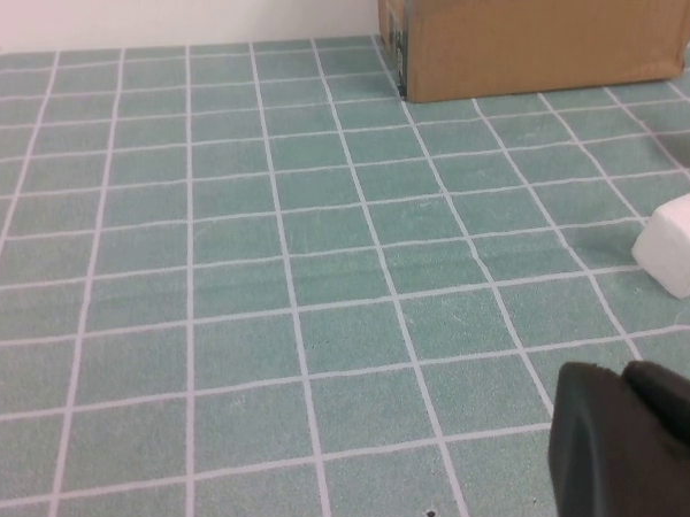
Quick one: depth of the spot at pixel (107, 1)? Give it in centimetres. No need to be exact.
~53 centimeters
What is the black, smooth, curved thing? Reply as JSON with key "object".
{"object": "gripper fingers"}
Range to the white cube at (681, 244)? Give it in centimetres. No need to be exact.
~32 centimeters
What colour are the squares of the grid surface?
The squares are a muted green.
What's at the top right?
a cardboard box
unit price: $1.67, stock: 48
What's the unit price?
$1.67
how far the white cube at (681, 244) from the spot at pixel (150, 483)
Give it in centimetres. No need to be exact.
~25 centimeters
